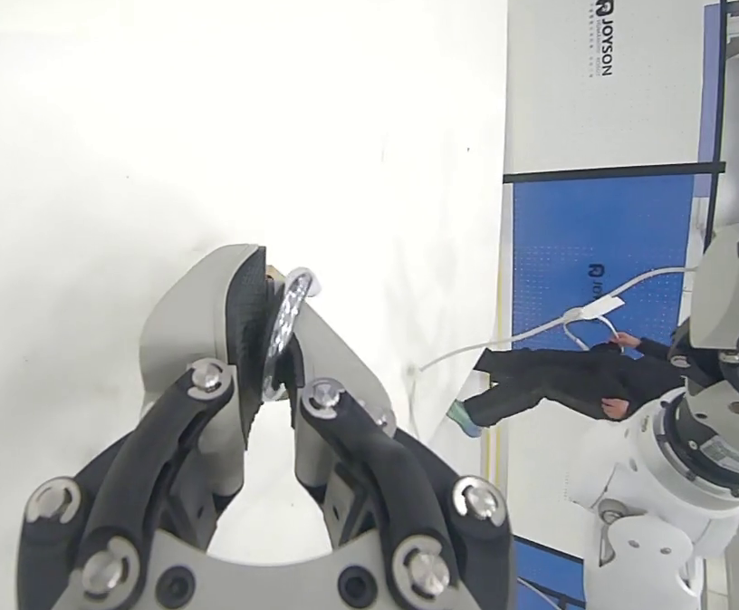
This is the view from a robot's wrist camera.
Q1. Which sits in front relative to the camera, the spot at pixel (436, 43) or the spot at pixel (509, 24)?
A1. The spot at pixel (436, 43).

Q2. From the camera, how far is the spot at pixel (577, 548)? Round it. Spell it out.
A2. Thirteen feet.

Q3. Depth to the spot at pixel (650, 99), please. Round it. Spell it out.
A3. Eight feet.

Q4. What's the depth to the spot at pixel (396, 122)? Round it. Spell it out.
A4. One foot.

